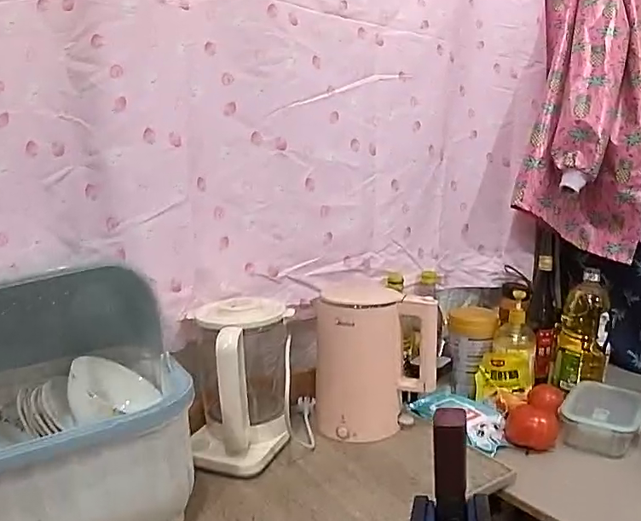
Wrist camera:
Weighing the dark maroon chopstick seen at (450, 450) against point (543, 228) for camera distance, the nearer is the dark maroon chopstick seen at (450, 450).
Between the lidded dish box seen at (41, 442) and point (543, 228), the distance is 43.0 inches.
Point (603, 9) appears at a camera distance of 37.8 inches.
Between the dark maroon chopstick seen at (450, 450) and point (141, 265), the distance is 27.3 inches.
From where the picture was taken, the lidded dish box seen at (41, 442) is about 18.1 inches away.
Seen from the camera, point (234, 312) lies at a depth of 30.2 inches.
